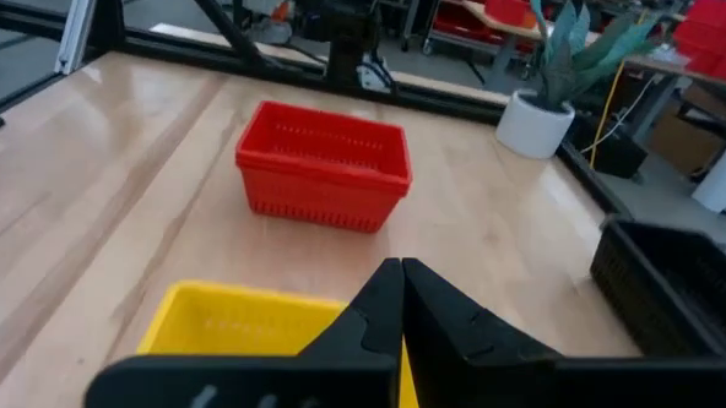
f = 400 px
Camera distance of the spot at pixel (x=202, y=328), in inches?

approximately 8.1 in

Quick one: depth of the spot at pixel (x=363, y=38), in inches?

approximately 23.7 in

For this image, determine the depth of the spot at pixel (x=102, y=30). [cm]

approximately 57.2 cm

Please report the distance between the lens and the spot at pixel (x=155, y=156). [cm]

approximately 40.9 cm

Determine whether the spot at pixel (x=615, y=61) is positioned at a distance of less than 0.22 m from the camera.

no

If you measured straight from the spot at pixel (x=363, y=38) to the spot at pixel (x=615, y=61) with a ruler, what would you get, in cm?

approximately 34.8 cm

